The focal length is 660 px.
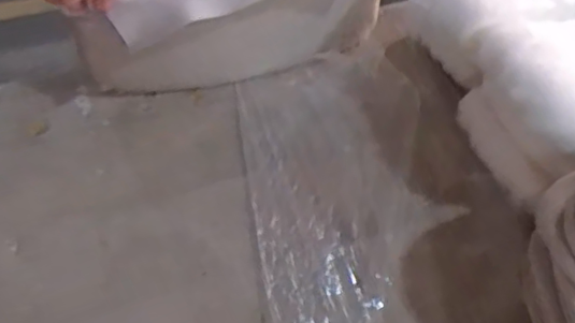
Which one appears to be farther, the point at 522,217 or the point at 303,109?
the point at 303,109

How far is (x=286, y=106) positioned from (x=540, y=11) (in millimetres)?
372

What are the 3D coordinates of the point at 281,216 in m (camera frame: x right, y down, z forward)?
(-0.006, 0.065, 0.803)

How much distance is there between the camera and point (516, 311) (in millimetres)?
702

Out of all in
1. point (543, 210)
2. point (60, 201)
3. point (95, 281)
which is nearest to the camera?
point (543, 210)

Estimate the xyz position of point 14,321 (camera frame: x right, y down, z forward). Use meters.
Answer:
(-0.279, 0.164, 0.732)

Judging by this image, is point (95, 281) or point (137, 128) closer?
point (95, 281)

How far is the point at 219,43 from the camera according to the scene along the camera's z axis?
0.932 metres

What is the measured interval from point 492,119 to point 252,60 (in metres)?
0.372

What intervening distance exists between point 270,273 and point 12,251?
292 mm

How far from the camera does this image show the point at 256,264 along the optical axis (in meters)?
0.765

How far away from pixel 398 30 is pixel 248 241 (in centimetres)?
46.1

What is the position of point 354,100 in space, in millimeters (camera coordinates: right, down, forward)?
(94, -87, 926)

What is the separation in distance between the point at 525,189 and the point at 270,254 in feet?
1.007

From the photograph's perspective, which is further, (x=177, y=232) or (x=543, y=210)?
(x=177, y=232)

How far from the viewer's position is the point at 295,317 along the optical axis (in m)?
0.712

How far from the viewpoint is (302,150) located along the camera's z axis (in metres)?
0.875

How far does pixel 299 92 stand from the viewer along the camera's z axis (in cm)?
97.9

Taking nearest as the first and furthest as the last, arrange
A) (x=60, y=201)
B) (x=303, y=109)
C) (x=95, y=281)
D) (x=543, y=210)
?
(x=543, y=210), (x=95, y=281), (x=60, y=201), (x=303, y=109)

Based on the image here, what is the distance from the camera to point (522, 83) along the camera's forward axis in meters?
0.719

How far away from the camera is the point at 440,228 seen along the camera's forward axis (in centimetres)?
80.4

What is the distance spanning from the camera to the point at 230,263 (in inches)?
30.39

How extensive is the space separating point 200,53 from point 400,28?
1.080ft
